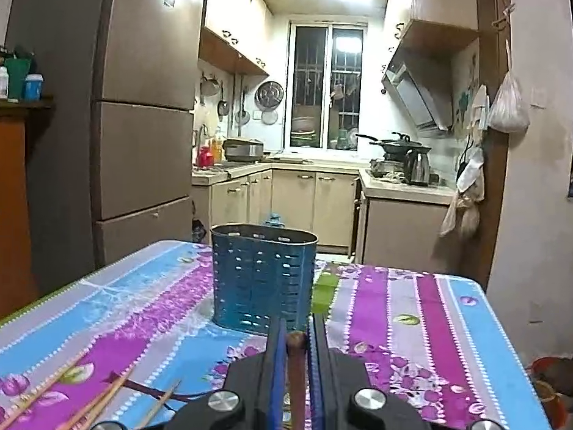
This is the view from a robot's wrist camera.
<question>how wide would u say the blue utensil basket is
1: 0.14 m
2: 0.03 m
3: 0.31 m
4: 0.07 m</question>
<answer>1: 0.14 m</answer>
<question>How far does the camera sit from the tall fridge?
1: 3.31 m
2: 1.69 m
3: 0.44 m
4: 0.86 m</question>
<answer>4: 0.86 m</answer>
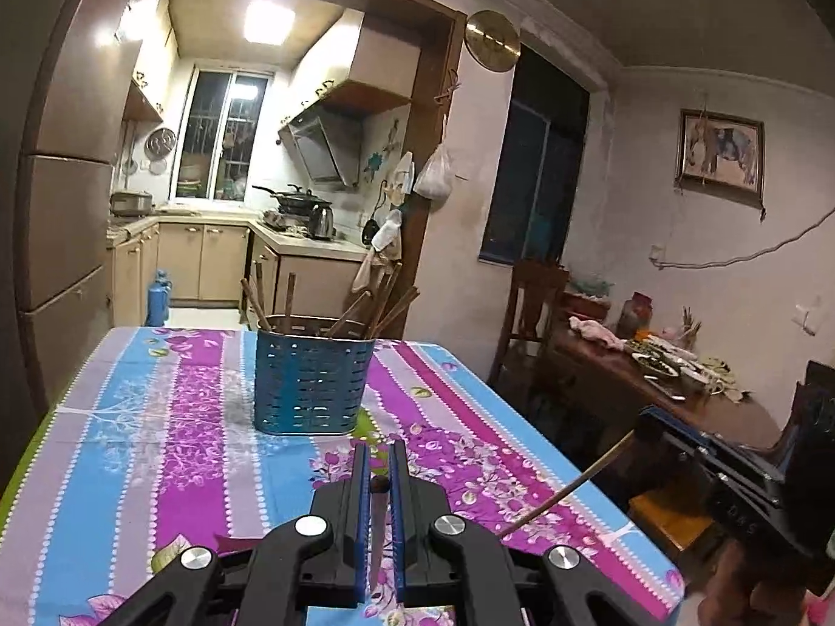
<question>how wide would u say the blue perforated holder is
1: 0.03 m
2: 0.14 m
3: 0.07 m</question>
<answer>2: 0.14 m</answer>
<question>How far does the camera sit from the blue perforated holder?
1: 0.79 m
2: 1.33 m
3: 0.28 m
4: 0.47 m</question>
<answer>4: 0.47 m</answer>
